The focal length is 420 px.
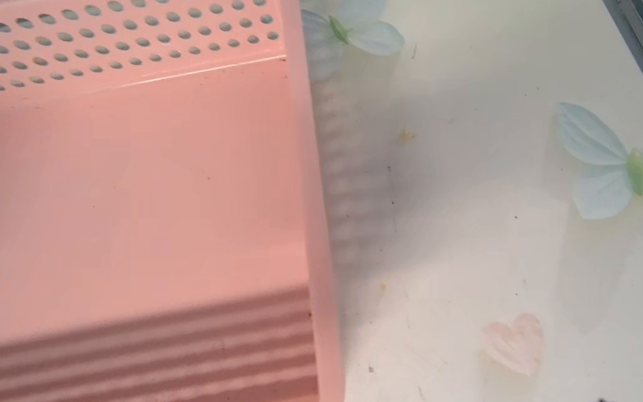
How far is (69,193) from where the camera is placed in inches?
12.85

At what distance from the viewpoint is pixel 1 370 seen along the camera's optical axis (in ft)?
0.952

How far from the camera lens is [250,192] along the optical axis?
30.6cm

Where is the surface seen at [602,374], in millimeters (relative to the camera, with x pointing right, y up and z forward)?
(168, -97, 234)

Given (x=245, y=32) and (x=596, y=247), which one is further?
(x=245, y=32)

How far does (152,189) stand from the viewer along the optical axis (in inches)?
12.47

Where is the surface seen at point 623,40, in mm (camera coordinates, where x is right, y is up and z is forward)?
(238, 118, 298)

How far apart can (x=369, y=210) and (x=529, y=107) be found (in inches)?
5.64

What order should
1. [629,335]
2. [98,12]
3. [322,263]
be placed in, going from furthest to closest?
[98,12]
[629,335]
[322,263]

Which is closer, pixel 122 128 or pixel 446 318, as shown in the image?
pixel 446 318

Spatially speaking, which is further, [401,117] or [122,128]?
[122,128]

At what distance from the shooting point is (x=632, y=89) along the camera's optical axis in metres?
0.285

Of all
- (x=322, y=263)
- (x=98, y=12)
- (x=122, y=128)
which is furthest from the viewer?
(x=122, y=128)

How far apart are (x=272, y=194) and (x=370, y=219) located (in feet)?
0.235

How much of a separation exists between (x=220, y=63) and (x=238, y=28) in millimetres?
36

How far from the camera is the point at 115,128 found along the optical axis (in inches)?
13.45

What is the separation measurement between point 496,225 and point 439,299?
0.062 m

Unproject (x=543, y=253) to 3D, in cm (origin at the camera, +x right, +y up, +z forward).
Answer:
(14.7, -3.3, 26.2)

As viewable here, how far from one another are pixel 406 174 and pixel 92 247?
221 mm

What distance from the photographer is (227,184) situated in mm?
311

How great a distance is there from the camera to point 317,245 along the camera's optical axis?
0.204 metres

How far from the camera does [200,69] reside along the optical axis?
349mm

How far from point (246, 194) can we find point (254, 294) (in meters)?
0.067
